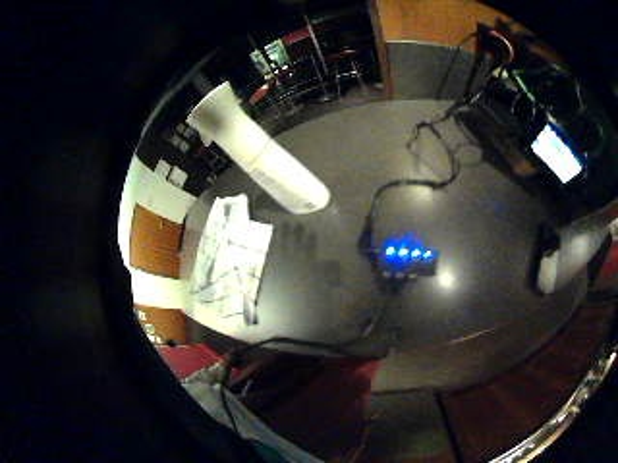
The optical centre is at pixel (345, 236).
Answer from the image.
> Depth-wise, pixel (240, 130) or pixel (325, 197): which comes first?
pixel (240, 130)
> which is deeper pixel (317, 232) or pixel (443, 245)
pixel (317, 232)
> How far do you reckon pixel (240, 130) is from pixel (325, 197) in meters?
0.184
